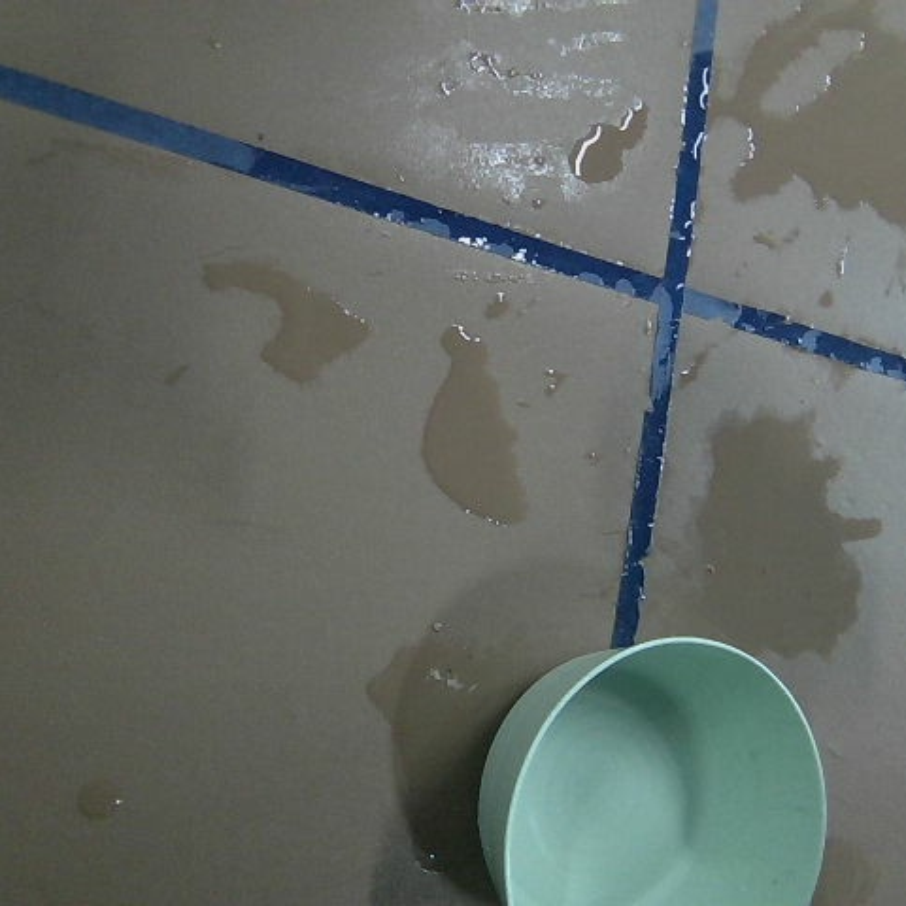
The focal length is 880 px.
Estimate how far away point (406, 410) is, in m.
0.290
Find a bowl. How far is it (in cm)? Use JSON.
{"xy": [654, 778], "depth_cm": 31.2}
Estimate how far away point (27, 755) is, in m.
0.243
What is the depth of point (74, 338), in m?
0.253
